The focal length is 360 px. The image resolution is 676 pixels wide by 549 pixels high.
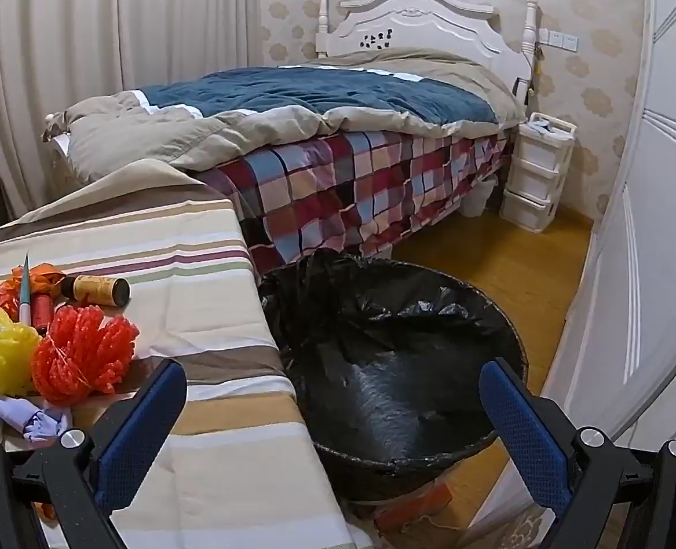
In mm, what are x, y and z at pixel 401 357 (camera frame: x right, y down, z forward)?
(79, 103, 430)

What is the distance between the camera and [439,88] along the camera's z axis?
1.280m

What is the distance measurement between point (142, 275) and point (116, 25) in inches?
78.43

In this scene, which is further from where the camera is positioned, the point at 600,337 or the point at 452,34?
the point at 452,34

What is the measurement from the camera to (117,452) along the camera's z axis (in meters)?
0.062

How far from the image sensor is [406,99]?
986mm

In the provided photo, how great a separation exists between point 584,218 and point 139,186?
2.181m

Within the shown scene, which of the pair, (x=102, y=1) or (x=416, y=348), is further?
(x=102, y=1)

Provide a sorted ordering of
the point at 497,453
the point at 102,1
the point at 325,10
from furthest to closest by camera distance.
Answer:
the point at 325,10
the point at 102,1
the point at 497,453

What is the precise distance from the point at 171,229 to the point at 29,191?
1.878 metres

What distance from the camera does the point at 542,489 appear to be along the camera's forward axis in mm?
64

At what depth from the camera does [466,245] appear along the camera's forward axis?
5.108 feet

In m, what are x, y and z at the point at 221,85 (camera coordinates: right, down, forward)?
(-0.458, -0.743, 1.216)

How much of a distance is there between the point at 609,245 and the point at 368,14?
2137 millimetres

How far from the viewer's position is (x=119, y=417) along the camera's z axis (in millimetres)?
72

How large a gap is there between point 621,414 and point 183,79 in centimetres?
250.2

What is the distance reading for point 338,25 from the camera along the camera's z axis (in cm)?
218.3

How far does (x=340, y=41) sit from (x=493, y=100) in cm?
141.0

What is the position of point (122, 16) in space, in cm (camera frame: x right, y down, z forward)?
(-118.8, -141.2, 131.2)

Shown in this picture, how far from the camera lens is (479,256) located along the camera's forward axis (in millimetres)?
1488

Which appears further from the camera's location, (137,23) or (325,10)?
(325,10)

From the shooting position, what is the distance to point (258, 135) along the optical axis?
1.926ft

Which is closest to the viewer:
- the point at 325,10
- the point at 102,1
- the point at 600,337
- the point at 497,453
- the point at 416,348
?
the point at 416,348
